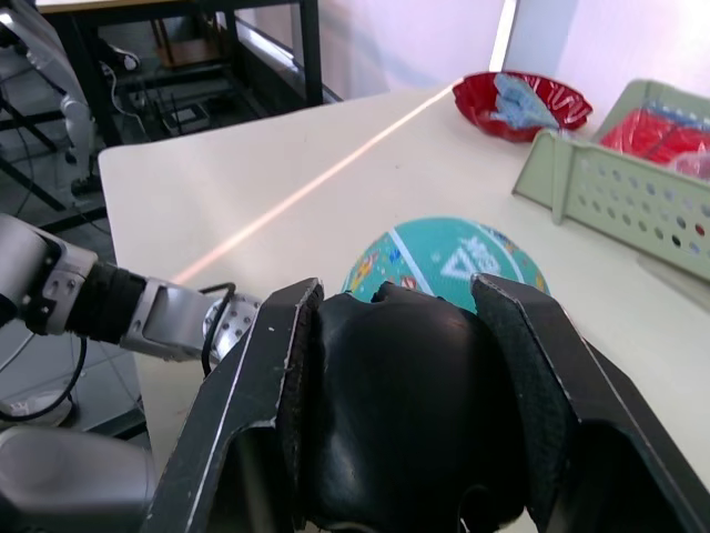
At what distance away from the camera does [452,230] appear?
1.058 feet

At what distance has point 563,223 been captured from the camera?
0.580 meters

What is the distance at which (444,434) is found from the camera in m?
0.065

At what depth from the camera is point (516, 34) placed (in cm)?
97.3

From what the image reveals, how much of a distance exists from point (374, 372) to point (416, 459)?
14mm

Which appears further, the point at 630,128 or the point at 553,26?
the point at 553,26

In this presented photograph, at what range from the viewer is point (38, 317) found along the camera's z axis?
30.4 centimetres

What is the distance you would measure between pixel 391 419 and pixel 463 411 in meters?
0.011

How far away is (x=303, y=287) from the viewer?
8.8cm

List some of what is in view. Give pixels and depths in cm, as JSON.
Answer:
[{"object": "black T-handle", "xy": [405, 412], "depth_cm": 6.6}]

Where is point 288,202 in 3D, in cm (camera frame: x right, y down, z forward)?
(-10.0, -8.1, 61.6)

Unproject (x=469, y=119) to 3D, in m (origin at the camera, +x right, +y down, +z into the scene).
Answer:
(0.196, -0.248, 0.761)

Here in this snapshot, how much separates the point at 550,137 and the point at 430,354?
54.5 cm

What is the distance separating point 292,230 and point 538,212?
33.8cm

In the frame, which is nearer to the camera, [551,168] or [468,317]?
[468,317]

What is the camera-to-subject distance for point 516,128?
708 millimetres

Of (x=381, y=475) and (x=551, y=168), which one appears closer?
(x=381, y=475)

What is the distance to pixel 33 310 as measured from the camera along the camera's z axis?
30.2cm
